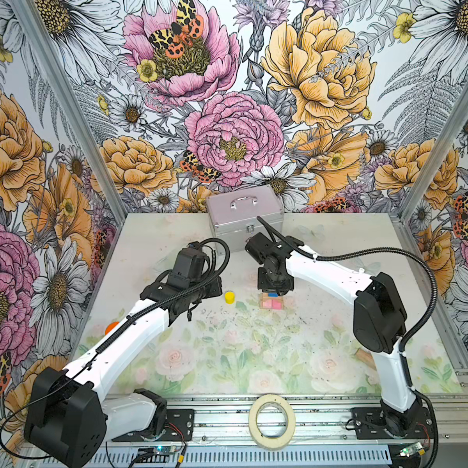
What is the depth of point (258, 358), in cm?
86.3
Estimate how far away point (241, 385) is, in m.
0.819
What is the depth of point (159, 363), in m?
0.852
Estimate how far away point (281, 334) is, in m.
0.914
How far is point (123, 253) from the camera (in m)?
1.097
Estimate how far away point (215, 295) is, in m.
0.740
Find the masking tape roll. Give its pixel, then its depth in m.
(286, 438), 0.708 m
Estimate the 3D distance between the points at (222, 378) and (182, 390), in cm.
11.1
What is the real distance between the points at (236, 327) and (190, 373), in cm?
18.3
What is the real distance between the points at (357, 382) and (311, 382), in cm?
13.1
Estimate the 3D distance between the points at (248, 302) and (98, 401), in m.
0.607
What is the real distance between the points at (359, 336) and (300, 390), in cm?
33.7
